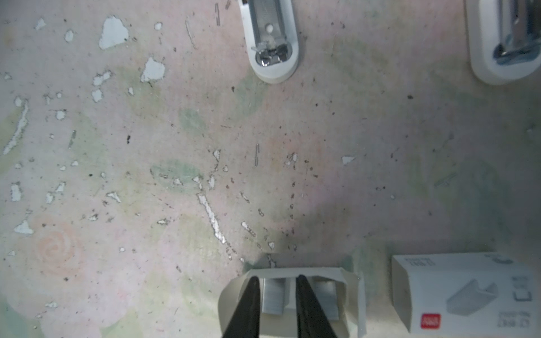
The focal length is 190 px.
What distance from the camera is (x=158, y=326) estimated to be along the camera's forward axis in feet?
0.411

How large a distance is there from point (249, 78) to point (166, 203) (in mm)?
89

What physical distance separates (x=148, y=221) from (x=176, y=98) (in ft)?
0.250

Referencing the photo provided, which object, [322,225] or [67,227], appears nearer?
[322,225]

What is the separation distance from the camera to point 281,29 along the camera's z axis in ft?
0.347

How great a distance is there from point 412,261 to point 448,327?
2.9 cm

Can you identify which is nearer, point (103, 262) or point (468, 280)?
point (468, 280)

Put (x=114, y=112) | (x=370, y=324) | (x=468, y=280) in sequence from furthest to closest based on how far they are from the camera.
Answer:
(x=114, y=112) > (x=370, y=324) > (x=468, y=280)

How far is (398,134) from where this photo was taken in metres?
0.103

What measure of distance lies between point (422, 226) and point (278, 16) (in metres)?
0.133

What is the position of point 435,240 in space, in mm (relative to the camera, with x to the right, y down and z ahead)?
(91, 37, 101)

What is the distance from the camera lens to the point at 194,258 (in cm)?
12.1

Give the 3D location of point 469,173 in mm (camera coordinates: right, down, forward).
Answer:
(106, 2, 98)

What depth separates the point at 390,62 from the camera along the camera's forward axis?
0.103m

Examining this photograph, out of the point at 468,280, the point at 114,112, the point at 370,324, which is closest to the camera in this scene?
the point at 468,280

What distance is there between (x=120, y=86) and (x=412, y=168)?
0.595 ft

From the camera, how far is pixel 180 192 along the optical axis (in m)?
0.122

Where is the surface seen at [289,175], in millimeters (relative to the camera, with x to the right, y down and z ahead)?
(12, 4, 112)

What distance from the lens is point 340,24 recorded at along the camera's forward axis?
0.107m

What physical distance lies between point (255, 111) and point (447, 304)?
13.2 centimetres

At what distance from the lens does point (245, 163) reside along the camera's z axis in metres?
0.115

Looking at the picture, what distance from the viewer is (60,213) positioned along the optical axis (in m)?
0.134
